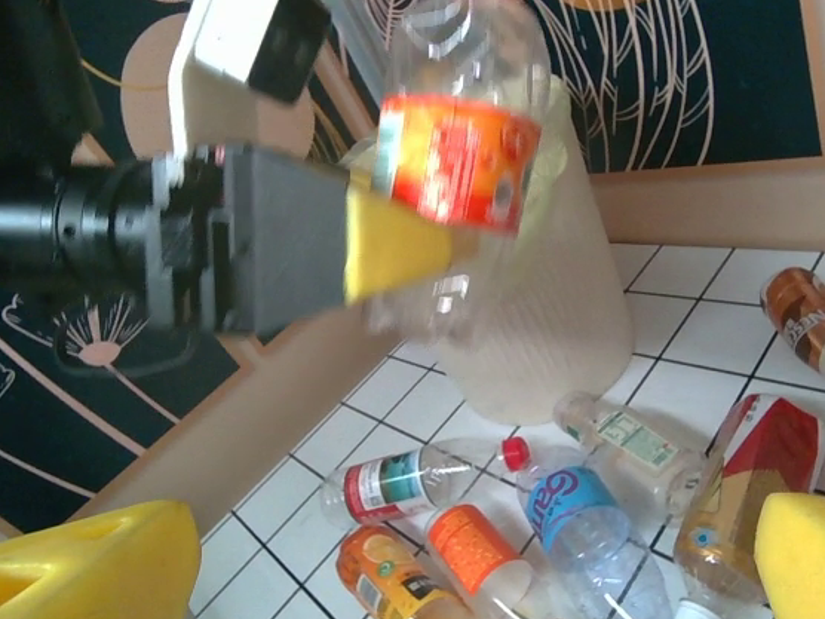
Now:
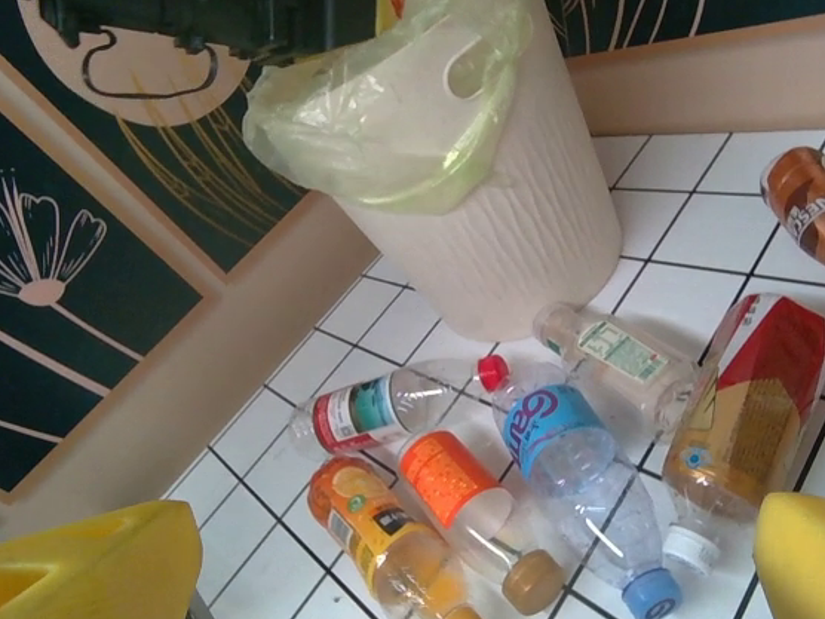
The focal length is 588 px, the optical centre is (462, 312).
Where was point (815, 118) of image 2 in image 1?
[807, 242]
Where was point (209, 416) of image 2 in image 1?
[233, 481]
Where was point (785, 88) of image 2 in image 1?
[781, 214]
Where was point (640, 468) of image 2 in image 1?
[652, 548]
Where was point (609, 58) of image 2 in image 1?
[625, 177]
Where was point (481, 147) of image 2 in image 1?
[519, 253]
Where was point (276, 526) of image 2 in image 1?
[299, 591]
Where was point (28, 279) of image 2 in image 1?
[90, 341]
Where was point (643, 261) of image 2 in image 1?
[654, 359]
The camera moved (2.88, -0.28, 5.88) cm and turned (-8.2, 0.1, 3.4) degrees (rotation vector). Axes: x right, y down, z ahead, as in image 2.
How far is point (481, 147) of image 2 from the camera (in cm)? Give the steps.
Match in image 1: (519, 253)
Lens distortion: small
Without the rotation = (519, 253) rotated by (8.2, -0.1, -3.4) degrees = (513, 163)
Shift in x = 513 − 481 = 32 px
Pixels from centre = 513 − 462 = 51 px
Depth = (focal length × move right − pixels from centre × move ahead) ÷ shift = (588 × 2.88 − 51 × 5.88) ÷ 32 = (1693.44 − 299.88) ÷ 32 = 1393.56 ÷ 32 = 43.5 cm
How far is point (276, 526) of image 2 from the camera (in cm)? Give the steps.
Match in image 1: (299, 591)
Lens distortion: small
Without the rotation = (299, 591) rotated by (8.2, -0.1, -3.4) degrees = (320, 502)
Shift in x = 320 − 276 = 44 px
Pixels from centre = 320 − 462 = -142 px
Depth = (focal length × move right − pixels from centre × move ahead) ÷ shift = (588 × 2.88 − (-142) × 5.88) ÷ 44 = (1693.44 − (-834.96)) ÷ 44 = 2528.4 ÷ 44 = 57.5 cm
